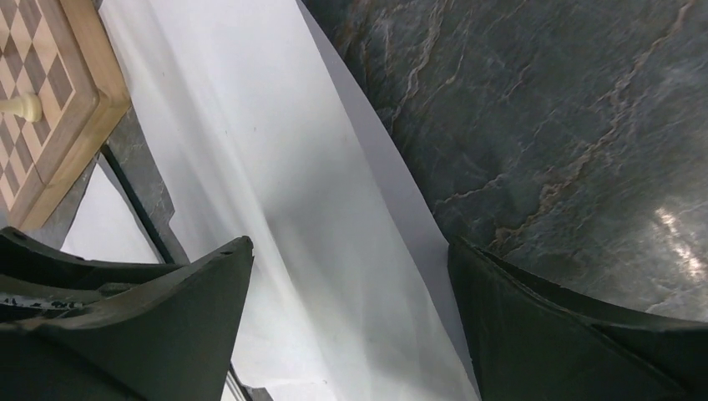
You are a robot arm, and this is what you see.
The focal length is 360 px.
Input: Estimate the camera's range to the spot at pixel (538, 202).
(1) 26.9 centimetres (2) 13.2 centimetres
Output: (2) 13.2 centimetres
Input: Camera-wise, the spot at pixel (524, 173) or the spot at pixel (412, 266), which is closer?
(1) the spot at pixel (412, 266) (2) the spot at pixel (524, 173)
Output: (2) the spot at pixel (524, 173)
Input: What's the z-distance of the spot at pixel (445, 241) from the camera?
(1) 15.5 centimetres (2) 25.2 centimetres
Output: (1) 15.5 centimetres
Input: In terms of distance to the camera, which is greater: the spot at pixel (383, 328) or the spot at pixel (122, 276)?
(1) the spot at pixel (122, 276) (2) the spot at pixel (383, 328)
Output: (1) the spot at pixel (122, 276)
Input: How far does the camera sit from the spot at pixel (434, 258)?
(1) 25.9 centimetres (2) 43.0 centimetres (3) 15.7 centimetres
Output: (3) 15.7 centimetres
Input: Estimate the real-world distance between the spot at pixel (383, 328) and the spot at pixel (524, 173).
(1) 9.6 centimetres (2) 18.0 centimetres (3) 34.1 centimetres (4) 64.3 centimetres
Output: (1) 9.6 centimetres
